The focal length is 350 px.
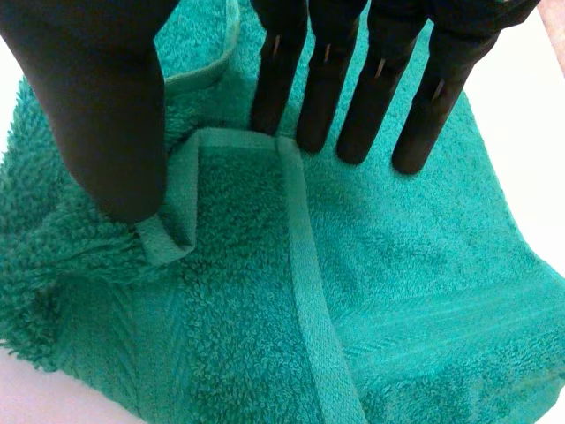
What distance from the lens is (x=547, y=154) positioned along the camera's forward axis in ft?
1.320

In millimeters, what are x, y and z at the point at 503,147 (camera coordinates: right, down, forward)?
(218, -60, 336)

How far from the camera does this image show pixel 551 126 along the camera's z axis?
1.451 feet

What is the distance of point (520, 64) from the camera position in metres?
0.452

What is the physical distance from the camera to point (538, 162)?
0.377 metres

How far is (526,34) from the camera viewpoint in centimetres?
52.1

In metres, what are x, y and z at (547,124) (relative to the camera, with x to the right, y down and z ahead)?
(0.342, -0.108, 0.439)

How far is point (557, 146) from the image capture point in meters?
0.432

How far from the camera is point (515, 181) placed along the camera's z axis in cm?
32.8

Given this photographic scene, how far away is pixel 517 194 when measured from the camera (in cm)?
32.2

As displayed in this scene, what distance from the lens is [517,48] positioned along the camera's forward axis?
0.468 m
